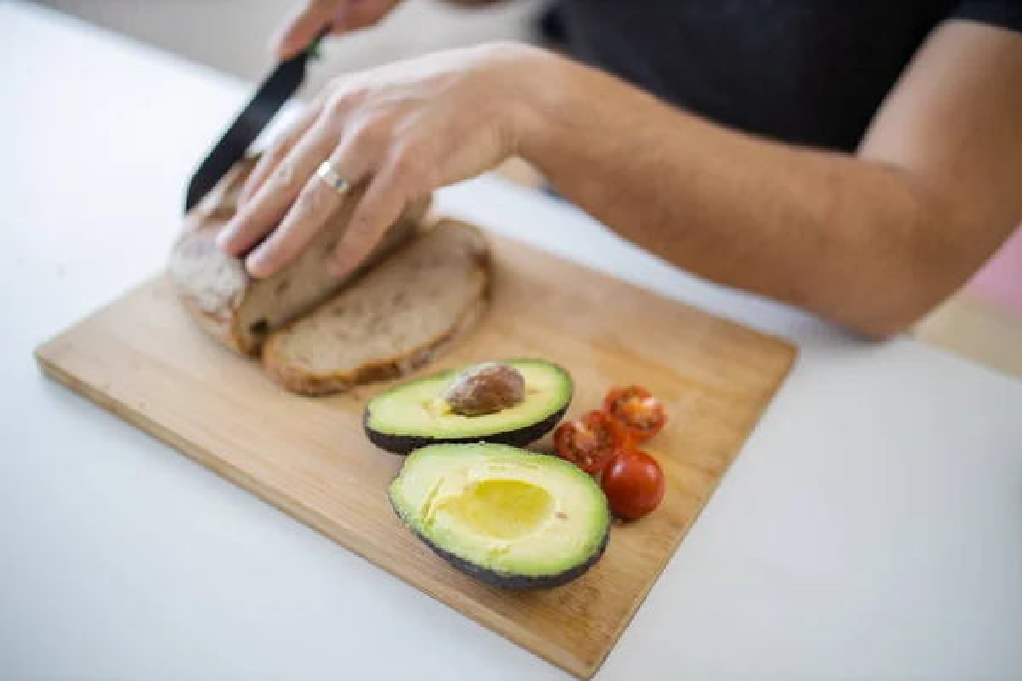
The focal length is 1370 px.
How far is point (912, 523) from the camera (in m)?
0.684
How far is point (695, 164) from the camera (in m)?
0.751
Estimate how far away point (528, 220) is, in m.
0.879
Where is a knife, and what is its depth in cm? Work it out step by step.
Pixel: (251, 123)
Edge pixels: (184, 210), (327, 28)
Apparent size = sqrt((327 - 184)**2 + (210 - 28)**2) = 231 px
Real size ~ 13.7 cm
Depth = focal length * real size / apparent size = 1370 * 13.7 / 231 = 81.3 cm
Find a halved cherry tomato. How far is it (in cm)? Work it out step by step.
Pixel: (588, 441)
Edge pixels: (554, 445), (619, 436)
Apparent size = sqrt((619 - 554)**2 + (445 - 436)**2) = 66 px
Real size ~ 3.2 cm
Depth = focal length * real size / apparent size = 1370 * 3.2 / 66 = 66.4 cm
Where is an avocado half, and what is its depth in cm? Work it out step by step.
Pixel: (503, 513)
Edge pixels: (392, 482), (607, 540)
Apparent size = sqrt((607 - 392)**2 + (540 - 482)**2) = 223 px
Real size ~ 10.0 cm
Depth = focal length * real size / apparent size = 1370 * 10.0 / 223 = 61.4 cm
